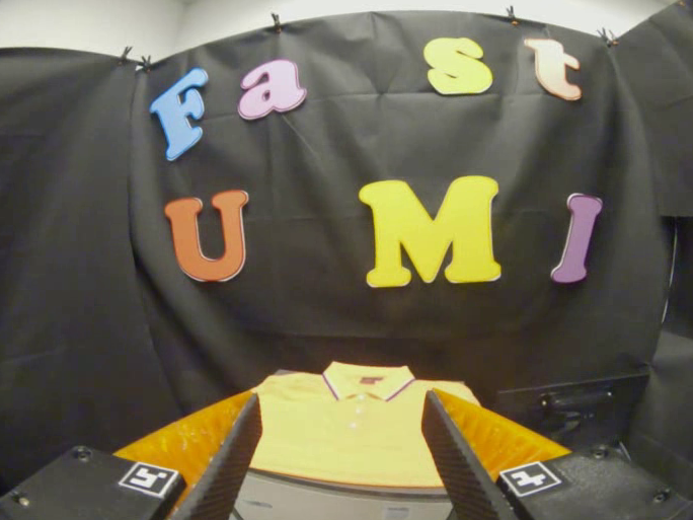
Relative to the camera, the small square black-and-white marker at x=151, y=479 sits at a depth of six centimetres.
The depth of the yellow polo shirt at x=348, y=428 is forty-one centimetres.
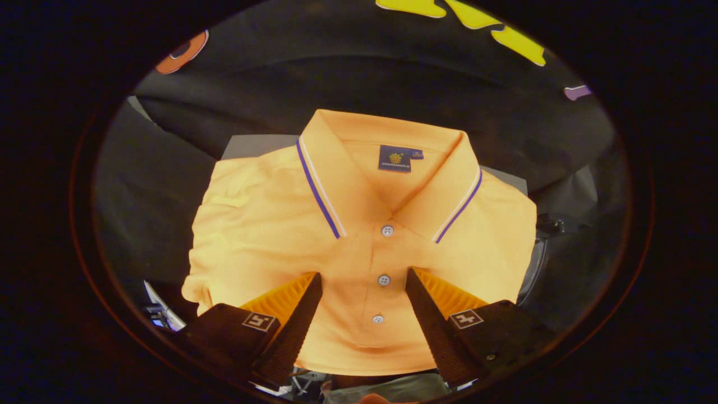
Relative to the camera, the spot at pixel x=265, y=309 sits at a depth of eight centimetres.
The depth of the spot at pixel x=252, y=307 is eight centimetres.
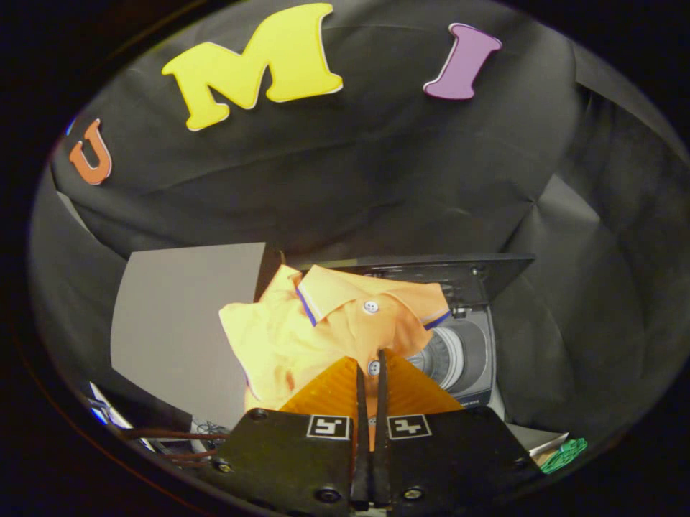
Relative to the camera, the spot at pixel x=434, y=164 sits at a depth of sixty centimetres.
The depth of the spot at pixel x=530, y=164 is forty-two centimetres.
